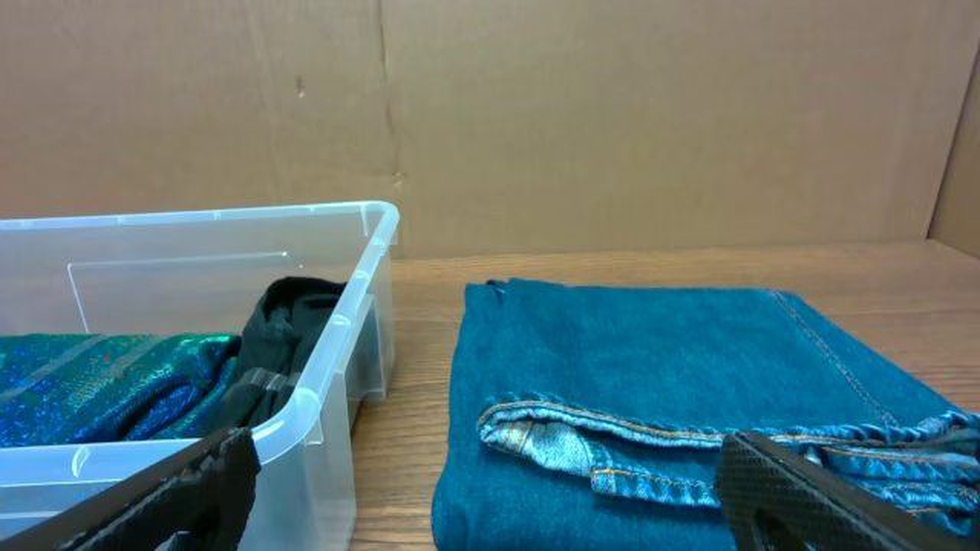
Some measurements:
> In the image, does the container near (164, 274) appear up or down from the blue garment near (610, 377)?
up
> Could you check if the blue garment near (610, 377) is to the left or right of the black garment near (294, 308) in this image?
right
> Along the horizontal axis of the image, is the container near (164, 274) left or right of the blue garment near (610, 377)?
left
